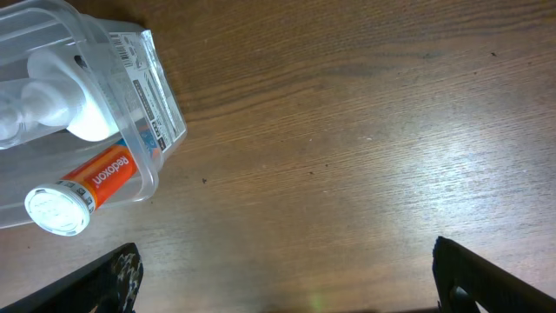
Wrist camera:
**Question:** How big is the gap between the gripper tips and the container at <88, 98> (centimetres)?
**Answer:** 15 centimetres.

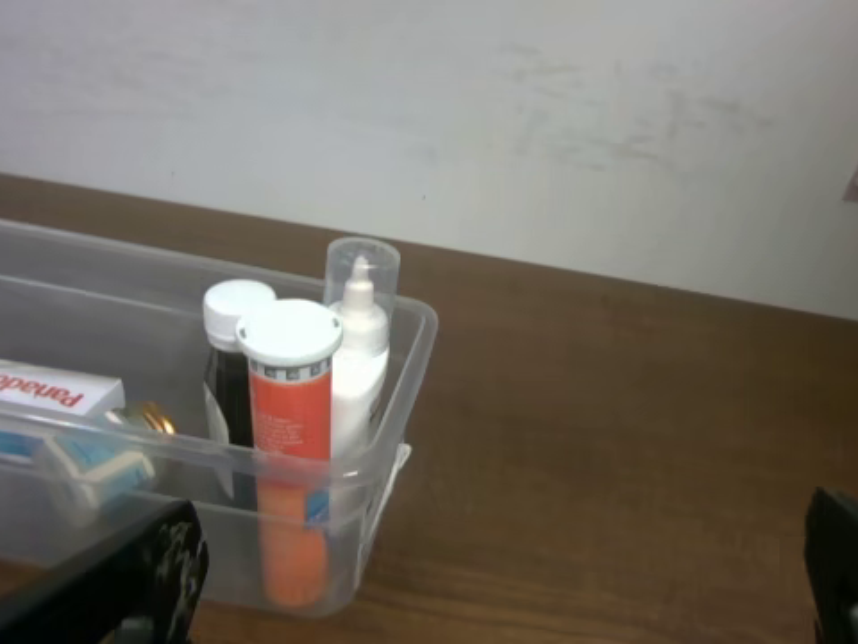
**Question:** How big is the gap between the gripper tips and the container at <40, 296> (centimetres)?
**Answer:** 34 centimetres.

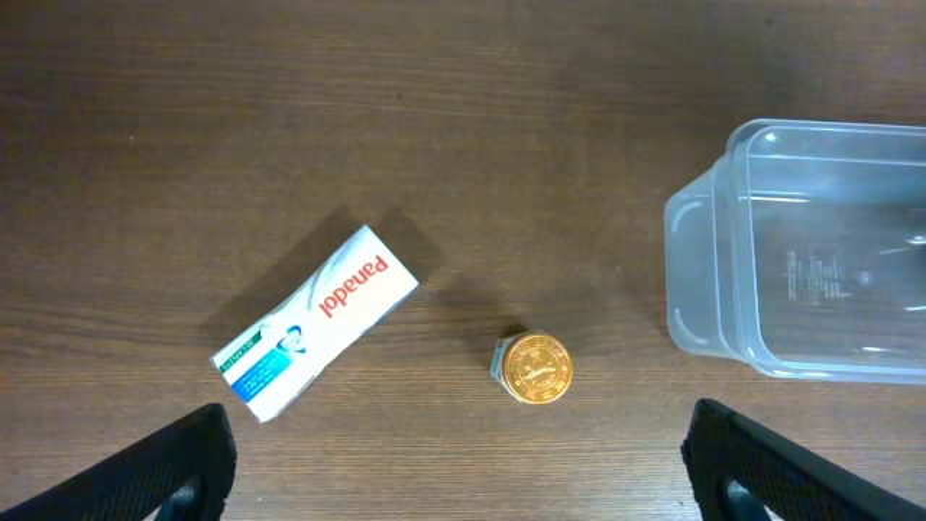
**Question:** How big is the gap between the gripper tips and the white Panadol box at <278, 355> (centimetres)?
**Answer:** 21 centimetres.

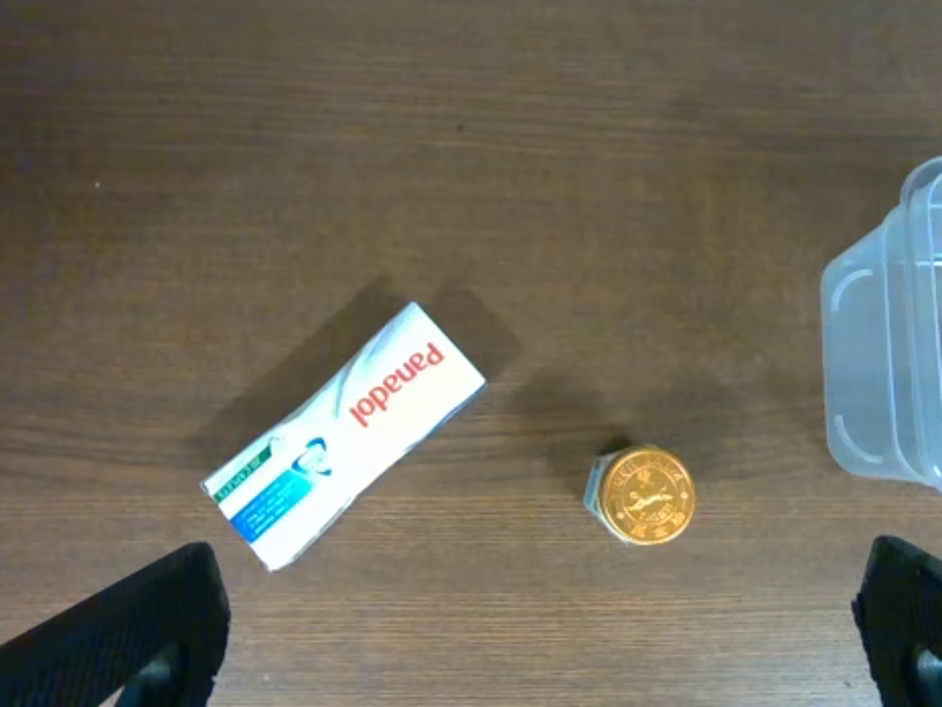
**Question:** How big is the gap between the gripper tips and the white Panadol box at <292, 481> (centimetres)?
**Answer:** 21 centimetres.

